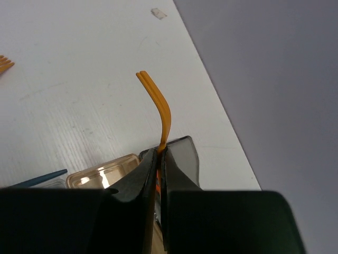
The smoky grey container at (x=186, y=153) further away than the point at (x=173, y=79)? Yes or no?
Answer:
No.
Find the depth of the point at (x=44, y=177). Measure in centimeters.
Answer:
25.5
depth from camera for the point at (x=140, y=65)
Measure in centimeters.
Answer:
35.6
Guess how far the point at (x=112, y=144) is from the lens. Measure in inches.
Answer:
11.9
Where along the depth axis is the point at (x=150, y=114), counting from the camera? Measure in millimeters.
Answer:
341
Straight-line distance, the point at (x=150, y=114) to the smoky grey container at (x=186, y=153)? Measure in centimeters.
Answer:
9.3
